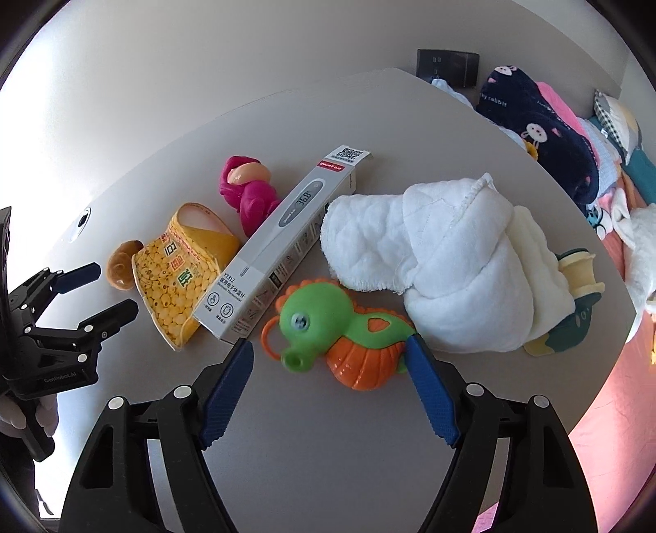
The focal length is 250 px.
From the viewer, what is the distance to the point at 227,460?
0.114 metres

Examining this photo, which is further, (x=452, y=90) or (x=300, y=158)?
(x=452, y=90)

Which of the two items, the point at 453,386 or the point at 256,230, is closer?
the point at 453,386

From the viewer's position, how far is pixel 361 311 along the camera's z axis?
125 mm

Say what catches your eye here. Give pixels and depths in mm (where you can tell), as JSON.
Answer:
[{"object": "bed", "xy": [615, 410]}, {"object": "seahorse toy", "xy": [332, 332], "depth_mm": 117}]

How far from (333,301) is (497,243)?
3.12 inches

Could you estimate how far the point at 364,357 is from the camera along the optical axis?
112 mm

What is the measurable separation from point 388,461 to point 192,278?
0.168m

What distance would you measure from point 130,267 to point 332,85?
34.0cm

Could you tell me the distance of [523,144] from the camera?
24.0cm

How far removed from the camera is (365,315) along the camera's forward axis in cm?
12.1

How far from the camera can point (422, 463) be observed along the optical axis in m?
0.104

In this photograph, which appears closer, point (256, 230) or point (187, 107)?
point (256, 230)

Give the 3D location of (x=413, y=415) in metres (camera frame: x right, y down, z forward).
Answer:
(0.047, 0.077, 0.118)

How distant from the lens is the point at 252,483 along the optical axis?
107 mm

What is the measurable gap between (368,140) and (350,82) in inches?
6.59

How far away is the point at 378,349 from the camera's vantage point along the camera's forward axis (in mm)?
112

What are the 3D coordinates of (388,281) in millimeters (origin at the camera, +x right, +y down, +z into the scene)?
(31, 3, 126)
